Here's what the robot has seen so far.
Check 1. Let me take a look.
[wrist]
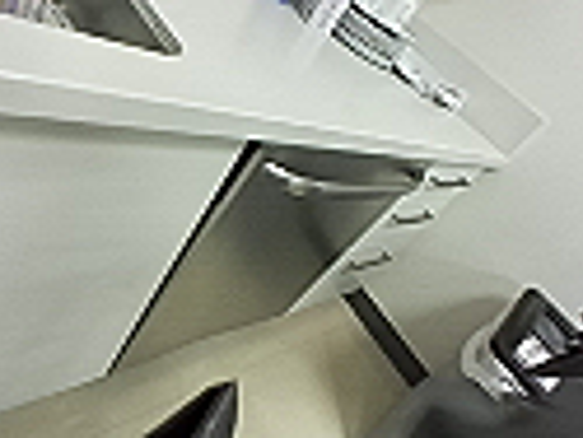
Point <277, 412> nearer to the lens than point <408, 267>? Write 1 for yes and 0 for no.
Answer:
1
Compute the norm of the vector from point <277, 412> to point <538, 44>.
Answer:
4.7 ft.
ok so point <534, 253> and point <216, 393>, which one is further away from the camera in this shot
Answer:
Point <534, 253>.
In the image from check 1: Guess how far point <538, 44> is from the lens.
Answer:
4.4 ft.
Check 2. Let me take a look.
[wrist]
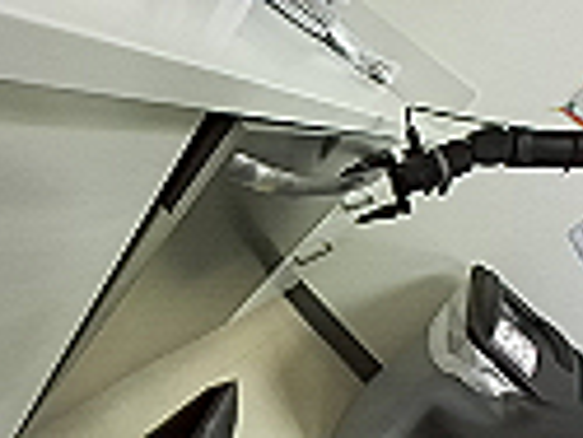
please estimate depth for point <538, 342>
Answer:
3.5 ft.
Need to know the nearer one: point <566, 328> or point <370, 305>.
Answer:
Point <566, 328>.
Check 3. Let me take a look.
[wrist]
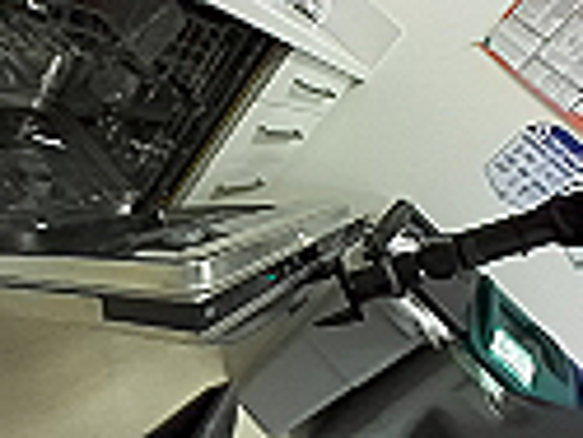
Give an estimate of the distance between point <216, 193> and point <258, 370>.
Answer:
1.8 ft.
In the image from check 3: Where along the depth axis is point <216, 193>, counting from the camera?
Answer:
4.4 ft.
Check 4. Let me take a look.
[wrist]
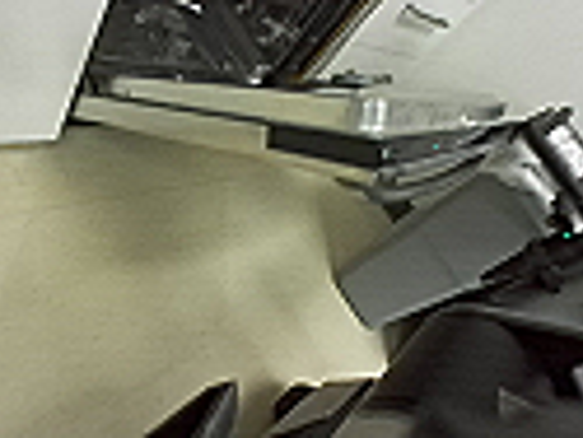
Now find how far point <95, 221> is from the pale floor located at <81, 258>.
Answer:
0.3 ft.
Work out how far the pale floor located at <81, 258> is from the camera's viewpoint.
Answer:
2.8 ft.
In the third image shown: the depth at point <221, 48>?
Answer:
3.3 ft.
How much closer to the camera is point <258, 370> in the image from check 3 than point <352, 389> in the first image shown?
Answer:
1.2 ft.
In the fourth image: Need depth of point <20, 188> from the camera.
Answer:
2.8 ft.
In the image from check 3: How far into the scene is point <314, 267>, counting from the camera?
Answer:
2.3 ft.
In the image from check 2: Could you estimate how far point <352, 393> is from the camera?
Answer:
5.2 ft.
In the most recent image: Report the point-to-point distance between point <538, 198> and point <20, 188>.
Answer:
3.3 ft.
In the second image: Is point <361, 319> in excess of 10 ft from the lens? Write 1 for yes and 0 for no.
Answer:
0
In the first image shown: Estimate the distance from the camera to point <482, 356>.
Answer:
3.3 ft.
